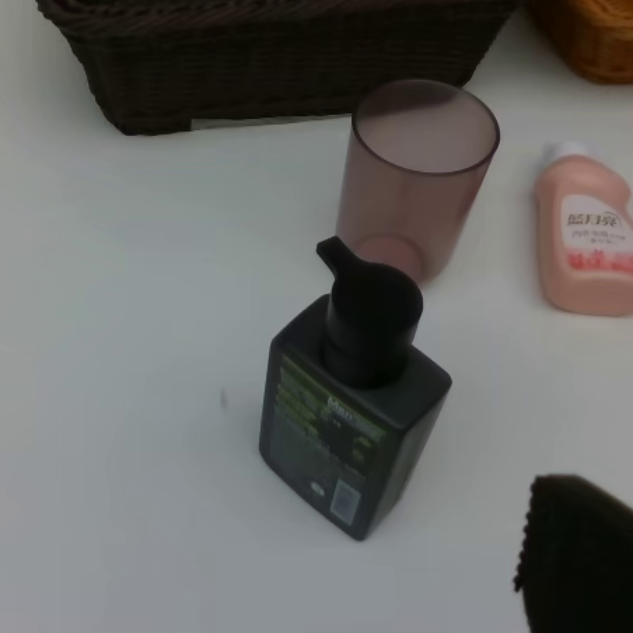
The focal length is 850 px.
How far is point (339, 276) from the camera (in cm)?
30.5
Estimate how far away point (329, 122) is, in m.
0.59
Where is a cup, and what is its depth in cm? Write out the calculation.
Position in the image: (419, 178)
Opposite edges: (348, 147), (472, 201)
Span in the image = sqrt((472 - 348)^2 + (201 - 147)^2) = 135 px
Actual span: about 6.8 cm
Distance = focal length * actual span / span in the image = 850 * 6.8 / 135 = 42.8 cm
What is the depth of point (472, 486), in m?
0.42
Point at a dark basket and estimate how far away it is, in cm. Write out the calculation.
Position in the image: (287, 44)
Opposite edges: (70, 48), (489, 48)
Span in the image = 489 - 70 = 419 px
Actual span: about 26.1 cm
Distance = focal length * actual span / span in the image = 850 * 26.1 / 419 = 52.9 cm
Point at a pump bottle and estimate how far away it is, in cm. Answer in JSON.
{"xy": [356, 416], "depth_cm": 32.1}
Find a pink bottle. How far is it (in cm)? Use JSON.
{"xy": [593, 233], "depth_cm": 47.3}
